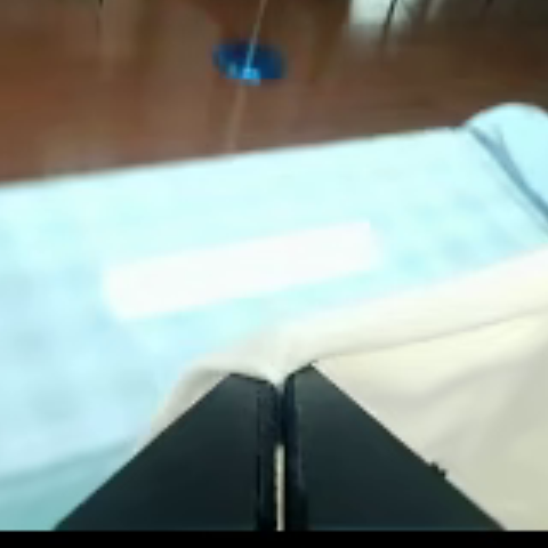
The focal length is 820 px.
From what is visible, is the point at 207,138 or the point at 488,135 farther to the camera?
the point at 207,138

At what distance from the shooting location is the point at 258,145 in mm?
2211

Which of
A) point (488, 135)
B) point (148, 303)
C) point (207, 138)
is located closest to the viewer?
point (148, 303)

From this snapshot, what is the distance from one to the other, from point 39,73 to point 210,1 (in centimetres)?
75.1

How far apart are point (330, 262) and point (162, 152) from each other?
1216 mm

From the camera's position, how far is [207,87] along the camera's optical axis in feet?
7.701

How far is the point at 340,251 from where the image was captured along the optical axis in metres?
0.974

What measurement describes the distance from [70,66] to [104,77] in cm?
9.6

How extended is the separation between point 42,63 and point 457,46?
1.458 meters

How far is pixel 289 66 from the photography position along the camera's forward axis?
254.3 cm

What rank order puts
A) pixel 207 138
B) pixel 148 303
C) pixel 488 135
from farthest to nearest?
pixel 207 138 → pixel 488 135 → pixel 148 303

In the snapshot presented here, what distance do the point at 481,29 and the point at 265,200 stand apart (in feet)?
7.610

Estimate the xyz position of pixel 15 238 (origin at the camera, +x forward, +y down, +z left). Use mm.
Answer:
(879, -38, 275)

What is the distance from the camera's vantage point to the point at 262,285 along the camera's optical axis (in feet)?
2.977

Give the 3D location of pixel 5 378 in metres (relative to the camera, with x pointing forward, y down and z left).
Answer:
(0.758, 0.095, 0.245)

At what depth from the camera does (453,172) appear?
3.731 feet

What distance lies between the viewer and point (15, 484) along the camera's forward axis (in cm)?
68.9

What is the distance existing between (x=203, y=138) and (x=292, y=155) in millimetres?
1120

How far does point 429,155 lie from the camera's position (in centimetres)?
115.4

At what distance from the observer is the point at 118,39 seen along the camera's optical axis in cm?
240.6

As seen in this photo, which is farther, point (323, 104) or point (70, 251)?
point (323, 104)

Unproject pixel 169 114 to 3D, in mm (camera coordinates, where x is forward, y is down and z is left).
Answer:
(2208, -428, 280)
